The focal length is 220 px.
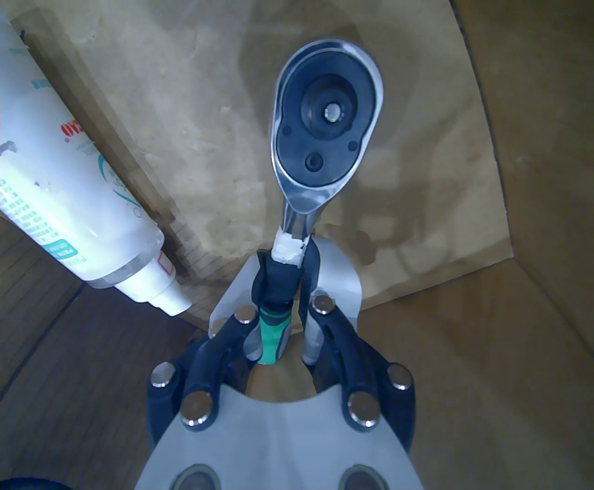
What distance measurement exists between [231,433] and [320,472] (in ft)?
0.075

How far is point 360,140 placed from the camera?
77 millimetres

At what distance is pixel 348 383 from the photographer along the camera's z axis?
63 mm

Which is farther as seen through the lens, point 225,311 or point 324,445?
point 225,311

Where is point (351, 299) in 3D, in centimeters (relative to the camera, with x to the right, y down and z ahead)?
(2.5, 2.3, 9.4)

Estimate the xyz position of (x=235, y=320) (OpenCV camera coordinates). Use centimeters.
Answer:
(-2.1, 2.8, 8.4)

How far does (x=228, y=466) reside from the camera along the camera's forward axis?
5.0 cm

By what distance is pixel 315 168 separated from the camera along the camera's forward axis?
8.1cm

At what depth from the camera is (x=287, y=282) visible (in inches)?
4.57

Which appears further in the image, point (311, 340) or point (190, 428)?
point (311, 340)

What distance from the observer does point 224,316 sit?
8.9 cm

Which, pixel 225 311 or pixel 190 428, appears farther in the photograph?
pixel 225 311

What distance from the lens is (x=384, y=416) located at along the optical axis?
0.060 meters

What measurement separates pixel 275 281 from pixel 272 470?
0.074 meters

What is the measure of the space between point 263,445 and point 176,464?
0.79 inches

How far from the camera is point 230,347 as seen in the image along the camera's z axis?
76 mm

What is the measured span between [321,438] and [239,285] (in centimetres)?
6.5

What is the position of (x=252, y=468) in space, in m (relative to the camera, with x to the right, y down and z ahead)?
(-0.009, 0.051, 0.050)

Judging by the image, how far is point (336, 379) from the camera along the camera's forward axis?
71mm

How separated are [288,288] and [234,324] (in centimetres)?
4.0

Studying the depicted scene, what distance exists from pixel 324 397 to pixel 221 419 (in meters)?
0.028
